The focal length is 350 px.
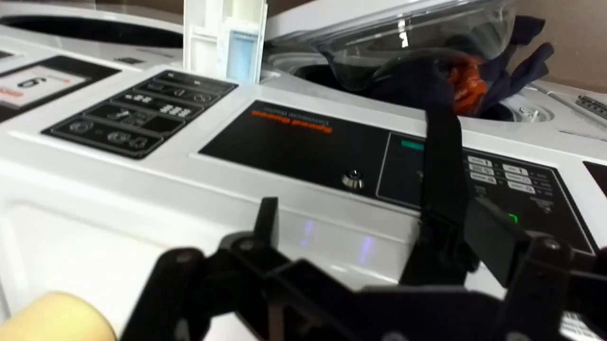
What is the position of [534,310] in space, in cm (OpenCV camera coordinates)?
(5.2, 3.2, 7.9)

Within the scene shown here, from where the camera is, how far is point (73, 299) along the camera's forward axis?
12.64 inches

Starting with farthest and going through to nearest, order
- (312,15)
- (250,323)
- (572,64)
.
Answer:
1. (572,64)
2. (312,15)
3. (250,323)

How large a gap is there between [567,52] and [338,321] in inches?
39.62

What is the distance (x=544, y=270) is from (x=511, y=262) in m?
0.034

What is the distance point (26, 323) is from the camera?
284 mm

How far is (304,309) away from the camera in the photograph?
3.27 inches

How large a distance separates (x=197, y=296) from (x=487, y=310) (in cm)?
7.8

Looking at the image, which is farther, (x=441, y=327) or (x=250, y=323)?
(x=250, y=323)

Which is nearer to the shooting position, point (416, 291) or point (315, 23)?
point (416, 291)

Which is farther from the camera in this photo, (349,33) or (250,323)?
(349,33)

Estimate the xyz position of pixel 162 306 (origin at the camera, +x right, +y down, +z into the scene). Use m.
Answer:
(-0.036, 0.034, 0.087)

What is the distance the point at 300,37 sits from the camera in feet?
1.699

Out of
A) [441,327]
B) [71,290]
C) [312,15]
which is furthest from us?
[312,15]

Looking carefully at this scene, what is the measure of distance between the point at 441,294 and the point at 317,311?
1.48 inches

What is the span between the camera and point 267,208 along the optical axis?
14.4cm

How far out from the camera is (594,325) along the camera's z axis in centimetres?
11.2

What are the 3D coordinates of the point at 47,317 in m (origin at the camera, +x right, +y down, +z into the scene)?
(-0.218, 0.124, 0.294)

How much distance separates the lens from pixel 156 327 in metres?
0.081

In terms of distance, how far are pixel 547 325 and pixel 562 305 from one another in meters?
0.013

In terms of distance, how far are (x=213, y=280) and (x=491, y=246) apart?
10.8cm

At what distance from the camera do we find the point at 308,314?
3.24 inches

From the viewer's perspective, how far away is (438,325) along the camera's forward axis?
0.084 meters
